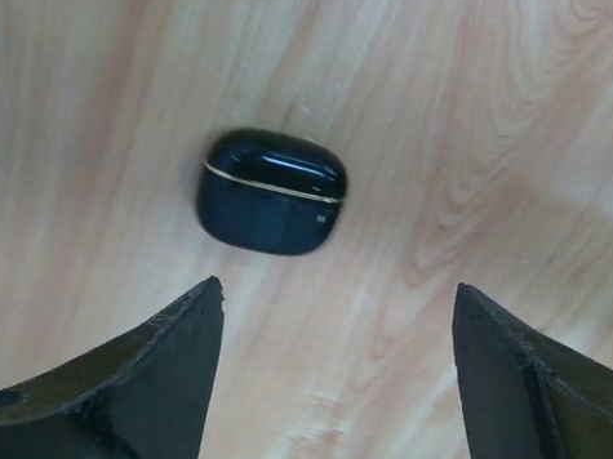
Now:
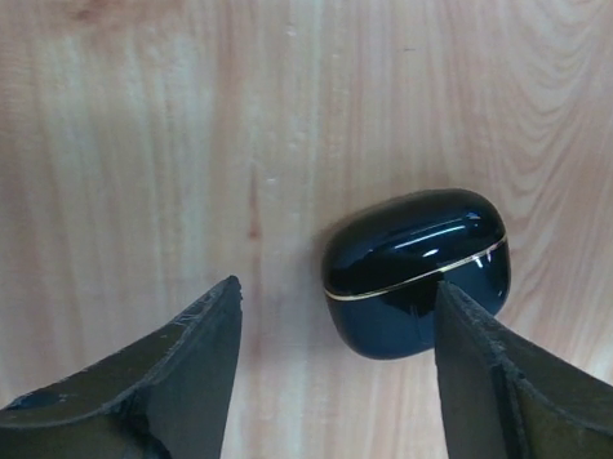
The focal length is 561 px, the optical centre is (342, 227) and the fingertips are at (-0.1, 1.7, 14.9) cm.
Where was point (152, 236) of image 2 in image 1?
[207, 116]
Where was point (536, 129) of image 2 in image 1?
[491, 145]
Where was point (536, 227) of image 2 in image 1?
[466, 215]
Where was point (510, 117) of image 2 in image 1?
[477, 131]
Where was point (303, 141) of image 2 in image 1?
[337, 89]
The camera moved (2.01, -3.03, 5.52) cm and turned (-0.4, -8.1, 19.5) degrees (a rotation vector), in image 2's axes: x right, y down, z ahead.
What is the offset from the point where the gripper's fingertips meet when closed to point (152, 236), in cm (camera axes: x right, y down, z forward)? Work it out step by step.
Same point in image 1: (207, 116)
Lens distortion: small
Corrected for the turn = (207, 116) rotated by (0.4, 8.1, -19.5) degrees = (258, 152)
Parallax in x = 258 - 152 = 106 px
Pixels from centre = 258 - 342 = -84 px
Depth = (focal length * move right - pixels from centre * move ahead) / parallax = (561 * 2.01 - (-84) * 5.52) / 106 = (1127.61 - (-463.68)) / 106 = 1591.29 / 106 = 15.0 cm
Right of the camera = (x - centre x) * depth / focal length = (152 - 342) * 15.0 / 561 = -5.1 cm
Down from the camera = (y - centre y) * depth / focal length = (236 - 227) * 15.0 / 561 = 0.2 cm
Offset = (right, down, depth) - fingertips = (-5.1, 0.2, 15.0) - (-0.1, 1.7, 14.9) = (-5.0, -1.5, 0.1) cm
Is that point where the fingertips would close? maybe
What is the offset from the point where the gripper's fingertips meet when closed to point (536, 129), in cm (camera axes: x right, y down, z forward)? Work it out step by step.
Same point in image 1: (491, 145)
Lens distortion: small
Corrected for the turn = (491, 145) rotated by (0.4, 8.1, -19.5) degrees = (539, 76)
Parallax in y = 76 - 129 = -53 px
Pixels from centre = 76 - 227 = -151 px
Depth = (focal length * move down - pixels from centre * move ahead) / parallax = (561 * (-3.03) - (-151) * 5.52) / (-53) = (-1699.83 - (-833.52)) / (-53) = -866.31 / (-53) = 16.3 cm
Right of the camera = (x - centre x) * depth / focal length = (536 - 342) * 16.3 / 561 = 5.6 cm
Down from the camera = (y - centre y) * depth / focal length = (129 - 227) * 16.3 / 561 = -2.8 cm
Offset = (right, down, depth) - fingertips = (5.6, -2.8, 16.3) - (-0.1, 1.7, 14.9) = (5.7, -4.5, 1.4) cm
Is that point where the fingertips would close? no
